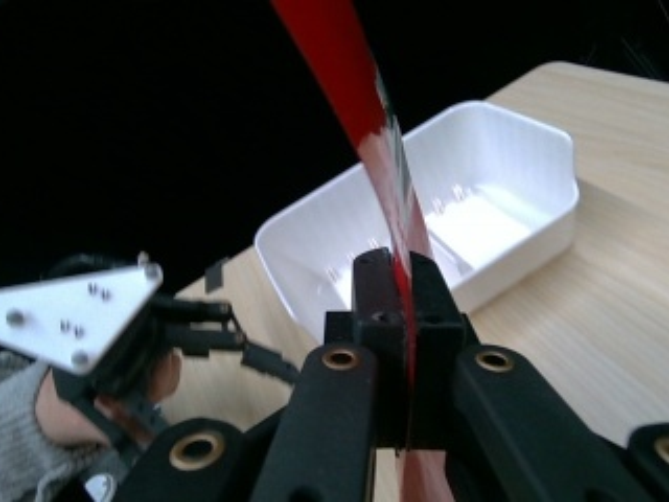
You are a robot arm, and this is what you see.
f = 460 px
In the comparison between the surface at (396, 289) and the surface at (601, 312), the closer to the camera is the surface at (396, 289).
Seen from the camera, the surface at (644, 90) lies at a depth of 47 cm.
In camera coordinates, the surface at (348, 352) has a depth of 7 cm.
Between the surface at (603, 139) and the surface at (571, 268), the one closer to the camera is the surface at (571, 268).
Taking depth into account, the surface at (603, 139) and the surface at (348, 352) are 47 cm apart.
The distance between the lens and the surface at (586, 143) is 45 cm.
